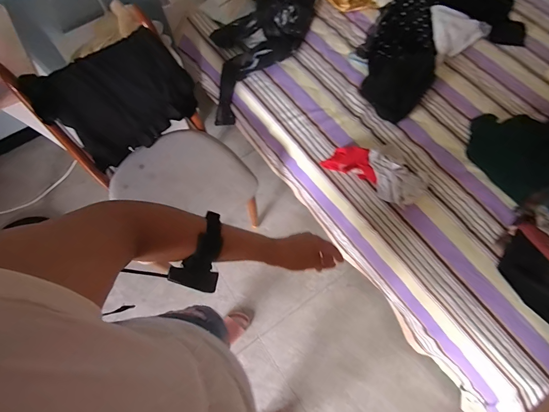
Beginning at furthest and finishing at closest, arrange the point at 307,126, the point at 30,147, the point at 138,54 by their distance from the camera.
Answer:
the point at 30,147, the point at 307,126, the point at 138,54

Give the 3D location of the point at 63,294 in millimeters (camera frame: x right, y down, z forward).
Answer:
(-137, 57, 200)

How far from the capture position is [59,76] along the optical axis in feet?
2.863

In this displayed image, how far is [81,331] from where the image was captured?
200 millimetres

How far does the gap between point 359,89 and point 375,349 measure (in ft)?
3.464

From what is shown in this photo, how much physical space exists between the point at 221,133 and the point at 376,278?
3.603 feet

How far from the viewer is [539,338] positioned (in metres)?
0.914

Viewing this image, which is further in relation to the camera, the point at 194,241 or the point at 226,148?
the point at 226,148

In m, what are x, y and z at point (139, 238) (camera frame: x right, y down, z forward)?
(-0.167, 0.040, 0.381)

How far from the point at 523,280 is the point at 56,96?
1472 millimetres

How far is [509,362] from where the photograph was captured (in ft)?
2.958

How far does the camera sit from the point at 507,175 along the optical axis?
3.506 feet

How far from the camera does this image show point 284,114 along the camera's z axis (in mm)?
1242

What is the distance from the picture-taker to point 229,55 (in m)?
1.339

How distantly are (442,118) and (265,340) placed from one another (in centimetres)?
114.8

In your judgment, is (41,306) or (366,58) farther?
(366,58)

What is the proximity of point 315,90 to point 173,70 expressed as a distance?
562 mm

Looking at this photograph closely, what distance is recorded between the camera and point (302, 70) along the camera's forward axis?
129.7 centimetres

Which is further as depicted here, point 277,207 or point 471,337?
point 277,207

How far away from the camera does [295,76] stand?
1289mm

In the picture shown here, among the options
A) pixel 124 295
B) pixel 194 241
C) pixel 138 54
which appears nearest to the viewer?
pixel 194 241

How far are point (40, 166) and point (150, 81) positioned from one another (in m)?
1.089

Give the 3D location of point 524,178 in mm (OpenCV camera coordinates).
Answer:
(847, -94, 1051)
